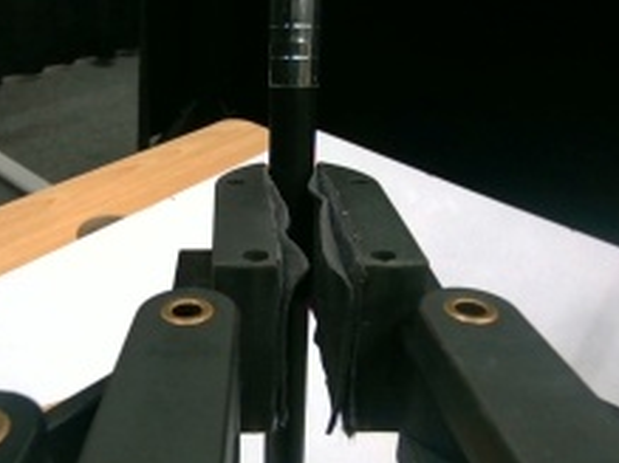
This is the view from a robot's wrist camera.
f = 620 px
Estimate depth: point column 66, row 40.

234 centimetres

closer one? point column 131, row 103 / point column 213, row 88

Point column 213, row 88

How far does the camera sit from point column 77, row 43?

239 centimetres

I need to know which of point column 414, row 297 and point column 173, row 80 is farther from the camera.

Point column 173, row 80

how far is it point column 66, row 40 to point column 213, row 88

136 centimetres

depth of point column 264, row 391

8 centimetres

